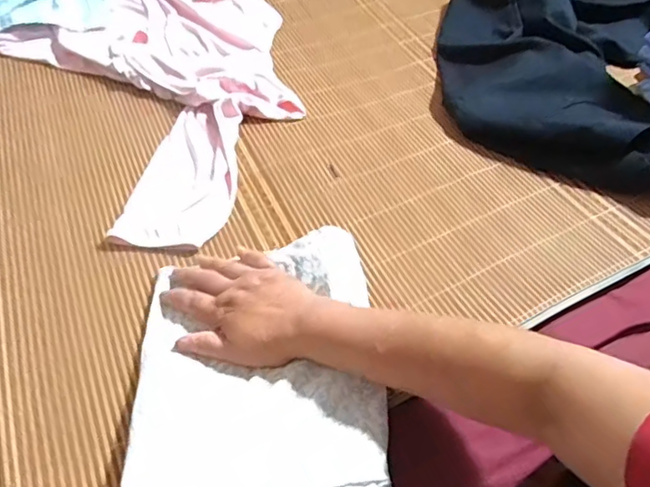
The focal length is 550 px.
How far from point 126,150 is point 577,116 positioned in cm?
59.2

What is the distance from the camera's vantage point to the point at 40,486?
0.489 meters

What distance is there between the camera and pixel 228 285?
553 mm

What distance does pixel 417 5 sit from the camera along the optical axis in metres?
1.018

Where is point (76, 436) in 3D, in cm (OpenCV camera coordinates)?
(-21.1, 16.7, 52.1)

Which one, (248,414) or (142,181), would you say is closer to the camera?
(248,414)

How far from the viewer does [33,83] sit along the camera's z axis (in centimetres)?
88.4

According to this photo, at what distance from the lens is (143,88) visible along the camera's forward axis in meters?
0.845

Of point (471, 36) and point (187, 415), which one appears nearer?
point (187, 415)

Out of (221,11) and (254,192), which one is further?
(221,11)

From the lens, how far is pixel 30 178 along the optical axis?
0.735 m

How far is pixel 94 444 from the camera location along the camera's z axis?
0.514m

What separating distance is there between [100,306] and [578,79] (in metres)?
0.669

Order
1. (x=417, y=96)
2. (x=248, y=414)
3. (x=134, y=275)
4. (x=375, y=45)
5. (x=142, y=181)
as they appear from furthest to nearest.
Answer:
(x=375, y=45) > (x=417, y=96) > (x=142, y=181) > (x=134, y=275) > (x=248, y=414)

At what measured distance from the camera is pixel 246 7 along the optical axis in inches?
39.31

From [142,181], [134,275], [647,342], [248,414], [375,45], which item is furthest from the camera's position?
[375,45]

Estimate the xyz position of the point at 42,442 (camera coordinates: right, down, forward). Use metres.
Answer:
(-0.236, 0.169, 0.517)

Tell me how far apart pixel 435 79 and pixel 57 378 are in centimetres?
63.4

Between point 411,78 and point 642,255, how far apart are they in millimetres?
455

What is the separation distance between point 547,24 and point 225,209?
593 mm

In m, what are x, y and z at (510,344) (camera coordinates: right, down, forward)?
(0.135, 0.074, 0.385)

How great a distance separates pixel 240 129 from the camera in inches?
30.34

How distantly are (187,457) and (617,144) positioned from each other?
0.558 m
